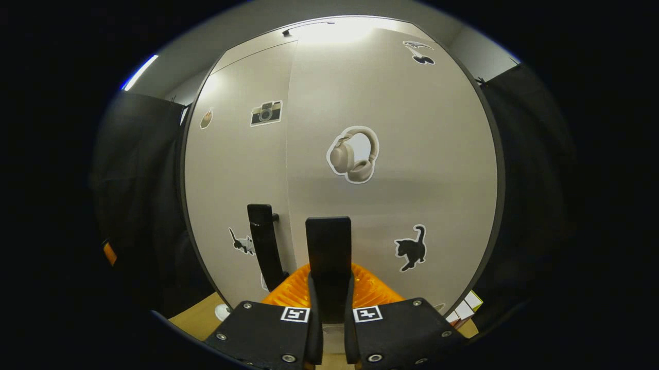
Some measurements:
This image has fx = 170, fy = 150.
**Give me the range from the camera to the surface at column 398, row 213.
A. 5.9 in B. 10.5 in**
A. 5.9 in

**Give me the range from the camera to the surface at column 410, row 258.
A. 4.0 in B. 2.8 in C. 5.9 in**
C. 5.9 in

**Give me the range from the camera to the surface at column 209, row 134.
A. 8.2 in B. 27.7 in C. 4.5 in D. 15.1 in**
A. 8.2 in

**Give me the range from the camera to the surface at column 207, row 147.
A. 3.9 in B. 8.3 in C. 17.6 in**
B. 8.3 in

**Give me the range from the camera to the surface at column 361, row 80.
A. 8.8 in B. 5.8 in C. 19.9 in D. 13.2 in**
B. 5.8 in

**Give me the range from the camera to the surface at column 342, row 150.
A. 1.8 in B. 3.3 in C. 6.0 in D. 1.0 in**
C. 6.0 in

